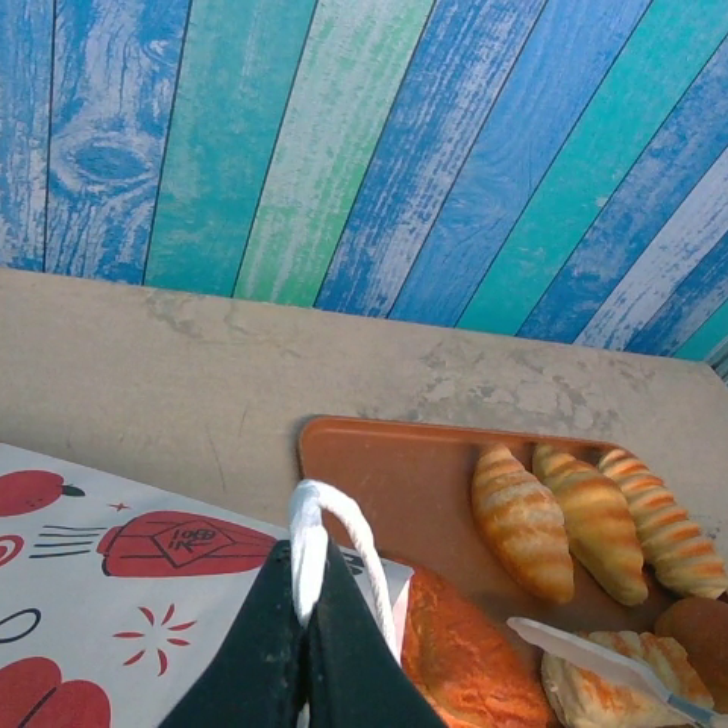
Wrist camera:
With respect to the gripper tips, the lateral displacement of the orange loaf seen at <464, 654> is 3.9 in right.
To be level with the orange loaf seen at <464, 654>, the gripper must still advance 6.7 in.
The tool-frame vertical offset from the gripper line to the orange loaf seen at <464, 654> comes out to 9.8 in down.
